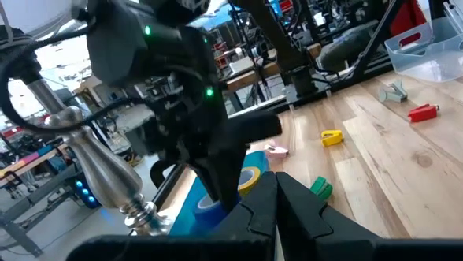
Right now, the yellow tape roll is 308 millimeters from the gripper tips.
